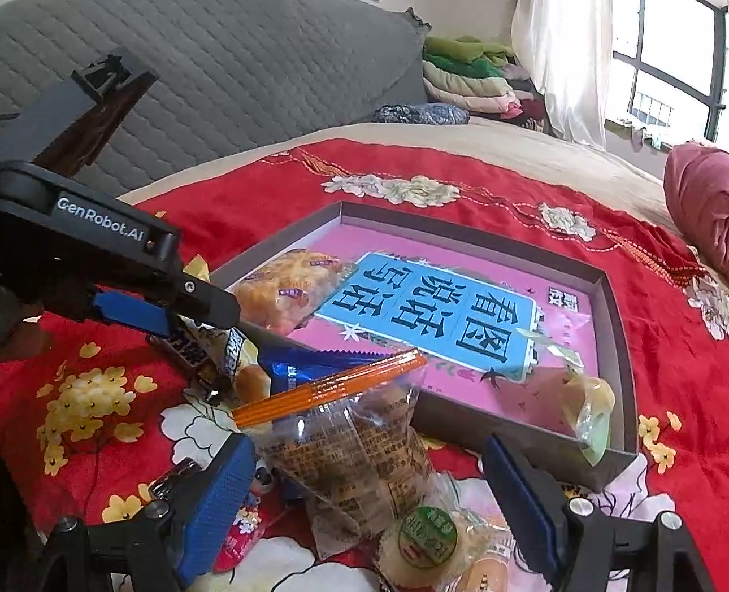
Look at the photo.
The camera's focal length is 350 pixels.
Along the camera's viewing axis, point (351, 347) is 22.9 centimeters out.
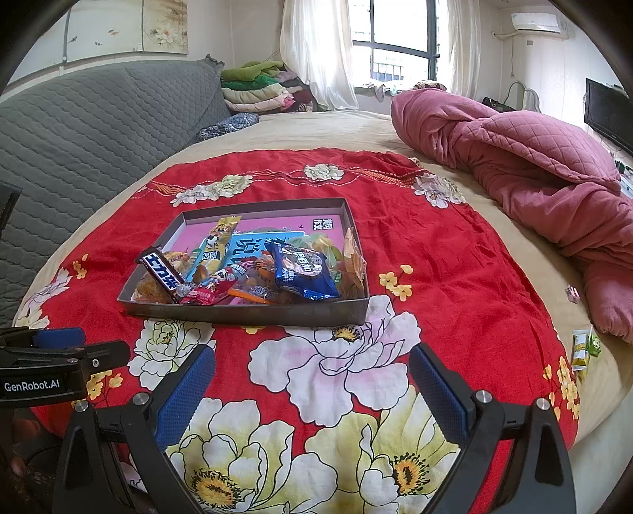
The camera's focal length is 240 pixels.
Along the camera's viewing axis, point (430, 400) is 8.3 centimeters out.
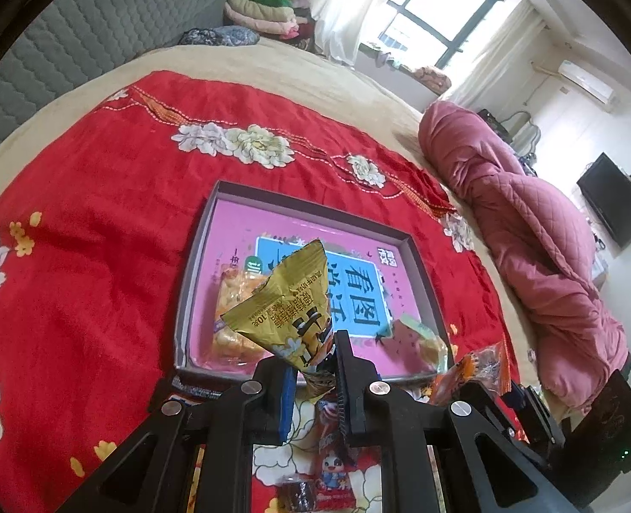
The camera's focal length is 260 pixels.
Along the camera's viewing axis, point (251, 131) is 43.0 centimeters out.
